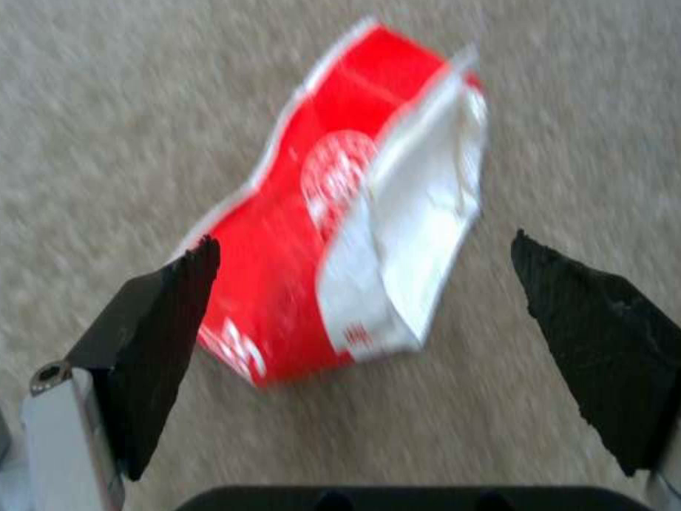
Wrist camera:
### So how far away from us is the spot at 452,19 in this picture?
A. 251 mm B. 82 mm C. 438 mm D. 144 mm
A

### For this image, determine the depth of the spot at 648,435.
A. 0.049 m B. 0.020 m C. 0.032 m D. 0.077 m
D

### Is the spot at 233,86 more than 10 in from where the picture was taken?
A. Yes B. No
B

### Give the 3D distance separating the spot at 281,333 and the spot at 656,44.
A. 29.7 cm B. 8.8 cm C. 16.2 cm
A

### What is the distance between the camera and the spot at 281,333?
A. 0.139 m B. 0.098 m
A

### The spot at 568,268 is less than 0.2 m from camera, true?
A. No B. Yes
B

